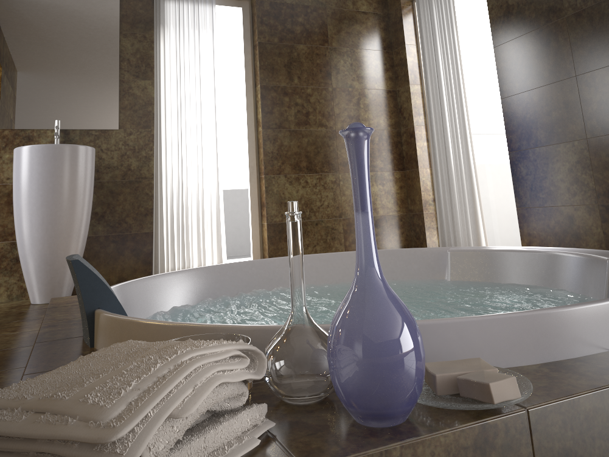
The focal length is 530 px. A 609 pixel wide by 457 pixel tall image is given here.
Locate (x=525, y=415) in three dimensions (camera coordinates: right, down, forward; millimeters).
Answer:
(302, 248, 796)

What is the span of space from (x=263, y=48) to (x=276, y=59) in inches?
5.4

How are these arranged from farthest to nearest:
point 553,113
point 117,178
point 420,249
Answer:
point 117,178, point 553,113, point 420,249

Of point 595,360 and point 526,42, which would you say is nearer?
point 595,360

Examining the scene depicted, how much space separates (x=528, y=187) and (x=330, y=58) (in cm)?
190

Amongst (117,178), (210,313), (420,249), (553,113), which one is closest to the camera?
(210,313)

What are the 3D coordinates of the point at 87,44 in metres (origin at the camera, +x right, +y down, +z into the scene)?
(-1.53, -1.27, 3.50)

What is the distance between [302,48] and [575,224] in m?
2.39

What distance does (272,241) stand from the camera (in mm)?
4047

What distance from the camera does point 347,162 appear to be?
429 centimetres

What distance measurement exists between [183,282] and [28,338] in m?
0.62

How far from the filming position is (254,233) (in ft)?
13.4

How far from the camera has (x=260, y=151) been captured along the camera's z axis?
4080mm

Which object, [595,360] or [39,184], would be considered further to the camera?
[39,184]

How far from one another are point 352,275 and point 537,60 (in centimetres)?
177

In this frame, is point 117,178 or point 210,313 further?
point 117,178

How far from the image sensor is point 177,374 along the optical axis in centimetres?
62

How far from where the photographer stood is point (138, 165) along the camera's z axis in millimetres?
3660

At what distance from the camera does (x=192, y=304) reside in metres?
2.23

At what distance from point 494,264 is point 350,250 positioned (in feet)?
6.67

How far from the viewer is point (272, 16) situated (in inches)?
159

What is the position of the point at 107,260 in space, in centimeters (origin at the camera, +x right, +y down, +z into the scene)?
(-129, 20, 360)

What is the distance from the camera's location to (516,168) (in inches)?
132
